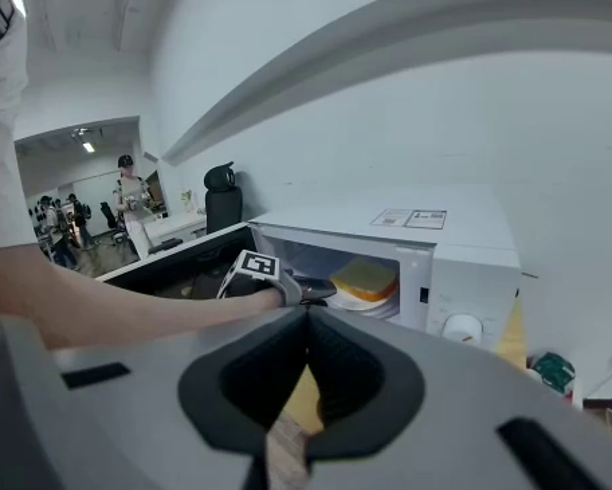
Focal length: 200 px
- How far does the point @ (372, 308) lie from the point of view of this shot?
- Roughly 39.4 centimetres
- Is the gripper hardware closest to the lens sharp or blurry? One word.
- Blurry
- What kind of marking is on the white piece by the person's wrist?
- black and white square fiducial-style tag
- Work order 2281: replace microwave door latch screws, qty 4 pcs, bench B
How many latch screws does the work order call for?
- 4 pcs
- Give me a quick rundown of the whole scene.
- An arm with a tagged device at the wrist is reaching into an open white microwave that has a yellow and orange item inside. The microwave sits against a white wall, with dark gripper parts in the foreground. Off to the left, several people are standing around in the background.
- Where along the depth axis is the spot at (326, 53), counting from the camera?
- Roughly 54.6 centimetres
